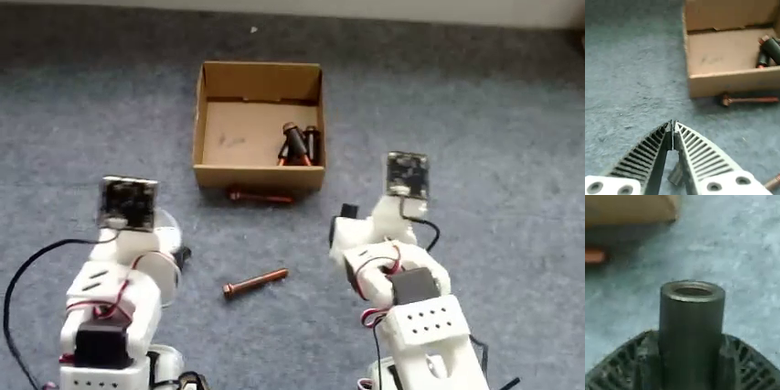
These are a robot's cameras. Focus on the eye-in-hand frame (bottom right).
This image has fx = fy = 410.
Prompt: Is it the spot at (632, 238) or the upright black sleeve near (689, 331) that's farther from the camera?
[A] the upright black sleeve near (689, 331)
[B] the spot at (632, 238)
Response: [B] the spot at (632, 238)

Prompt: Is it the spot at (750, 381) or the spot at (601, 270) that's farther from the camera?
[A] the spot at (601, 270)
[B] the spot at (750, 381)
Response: [A] the spot at (601, 270)

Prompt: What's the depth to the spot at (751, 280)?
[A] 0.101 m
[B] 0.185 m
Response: [B] 0.185 m

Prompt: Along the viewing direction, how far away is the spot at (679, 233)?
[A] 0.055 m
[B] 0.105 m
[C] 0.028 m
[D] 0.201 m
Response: [D] 0.201 m

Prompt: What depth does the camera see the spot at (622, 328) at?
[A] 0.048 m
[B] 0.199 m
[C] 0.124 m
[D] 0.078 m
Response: [B] 0.199 m

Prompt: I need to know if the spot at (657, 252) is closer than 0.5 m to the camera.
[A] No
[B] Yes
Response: [B] Yes

